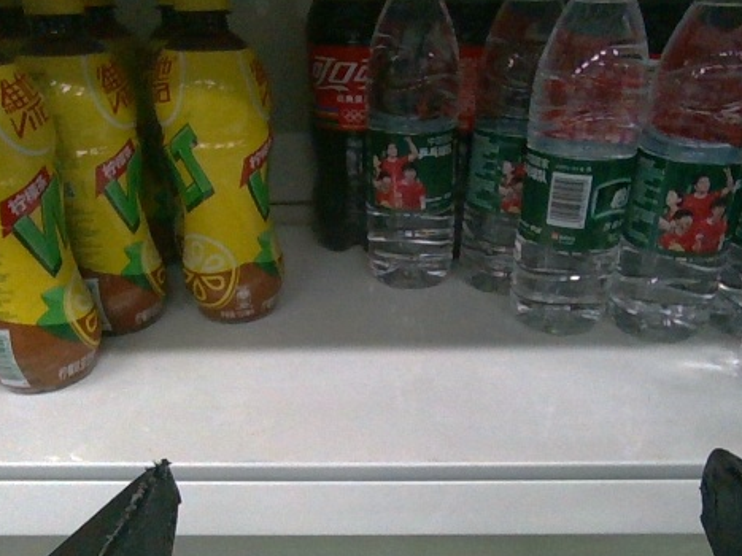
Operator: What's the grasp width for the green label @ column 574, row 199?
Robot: About 5.9 centimetres.
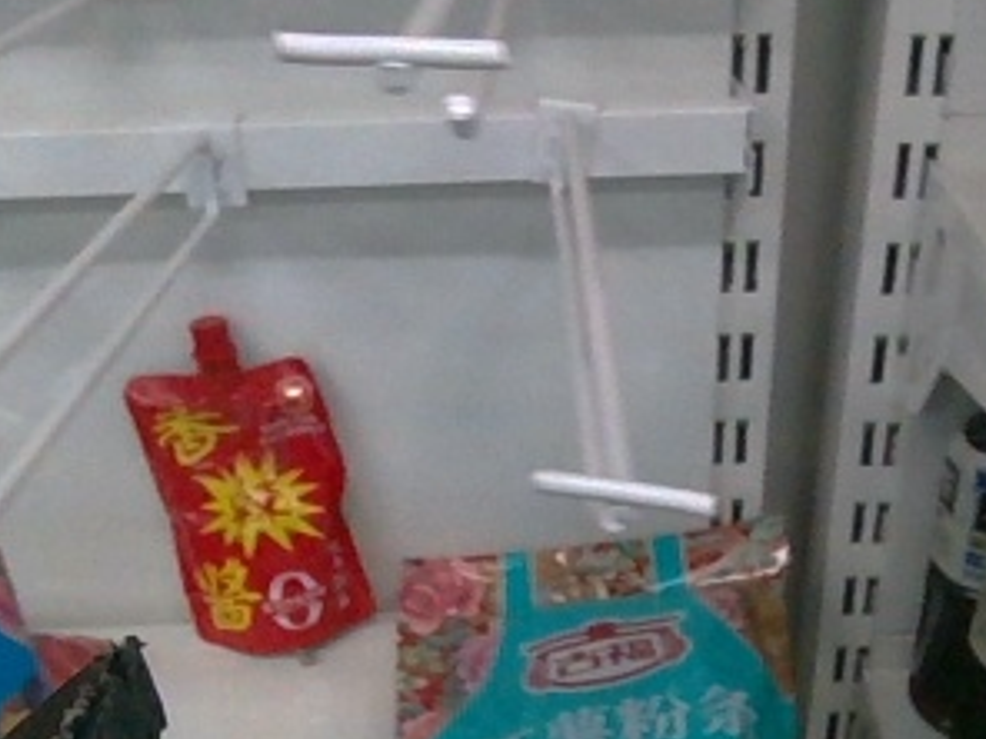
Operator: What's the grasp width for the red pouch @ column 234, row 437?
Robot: About 9.0 centimetres.
